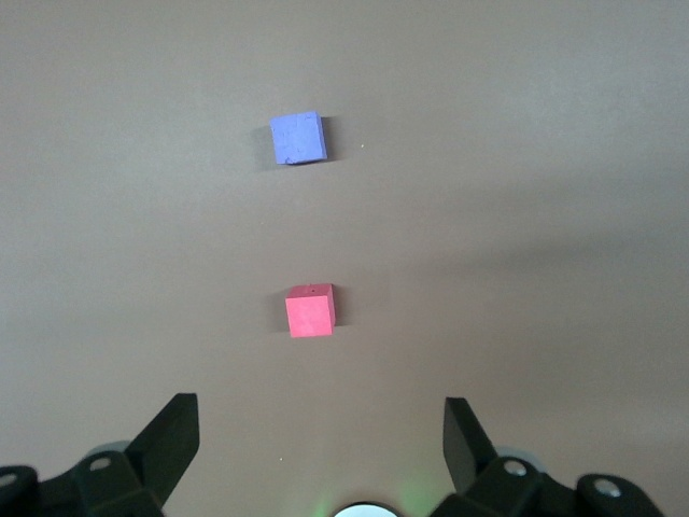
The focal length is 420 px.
Operator: From the camera's view, if a tape measure were pulled out from the gripper to reach the purple block at (297, 134), which way would it extend, right or left?
Robot: left
Operator: In pixel coordinates where y counts downward from the top row, which of the purple block at (297, 134) or the red block at (309, 302) has the larger y value?
Robot: the red block
